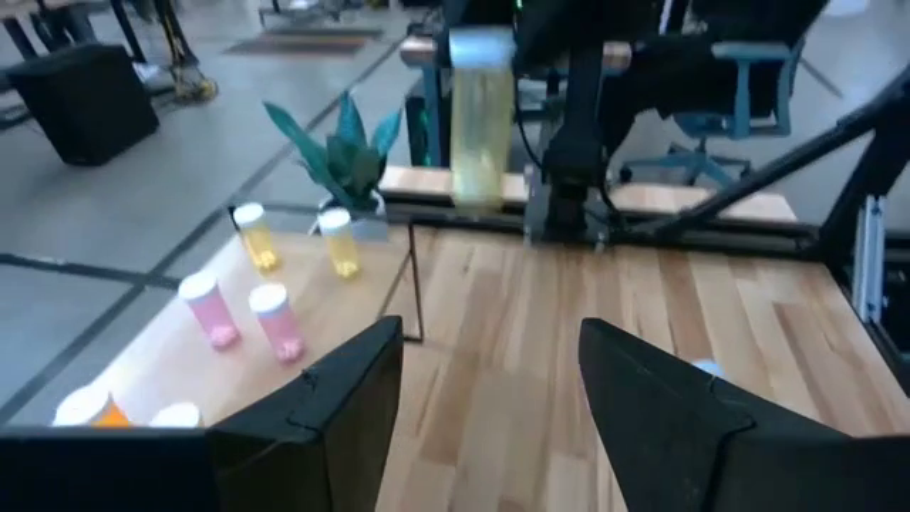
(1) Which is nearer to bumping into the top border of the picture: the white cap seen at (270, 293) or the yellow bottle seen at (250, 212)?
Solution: the yellow bottle
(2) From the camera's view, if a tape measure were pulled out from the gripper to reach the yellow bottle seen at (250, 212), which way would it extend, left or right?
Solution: left
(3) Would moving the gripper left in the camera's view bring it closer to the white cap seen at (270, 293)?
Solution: yes
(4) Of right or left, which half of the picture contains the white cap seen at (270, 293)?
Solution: left
